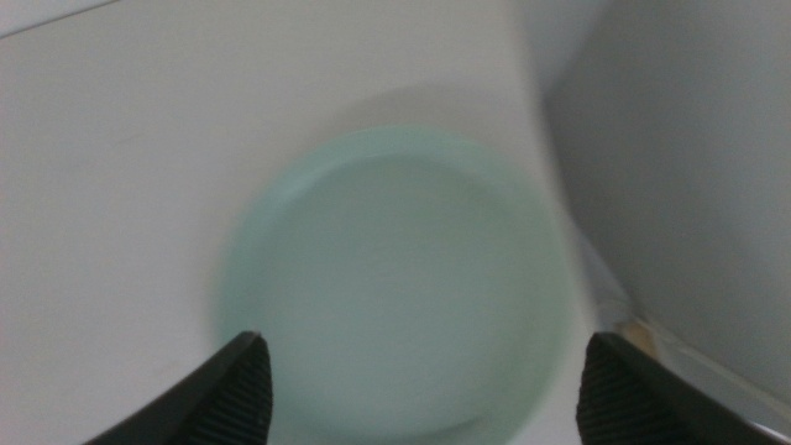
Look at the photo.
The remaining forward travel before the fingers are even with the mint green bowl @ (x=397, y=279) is 17.9 centimeters.
